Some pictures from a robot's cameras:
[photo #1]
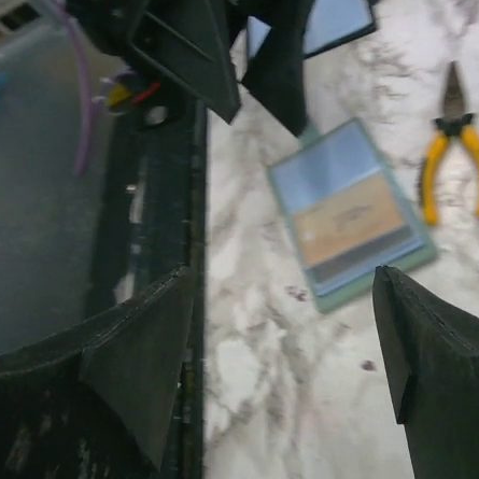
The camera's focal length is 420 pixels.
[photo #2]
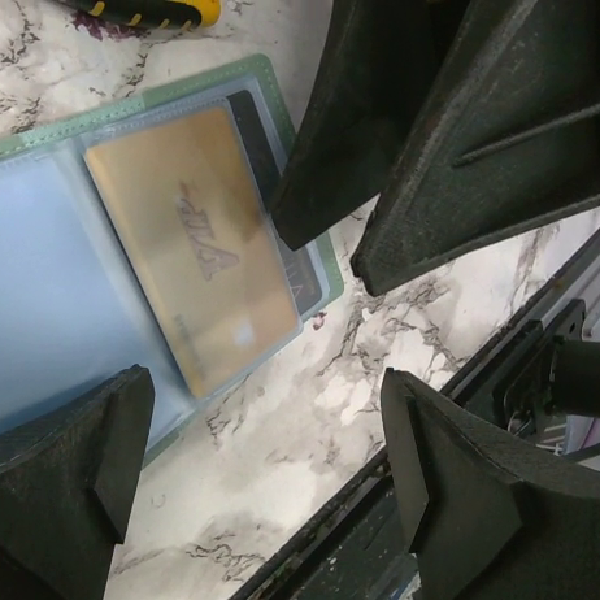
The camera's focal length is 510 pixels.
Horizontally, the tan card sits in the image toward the left.
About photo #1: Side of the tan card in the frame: right.
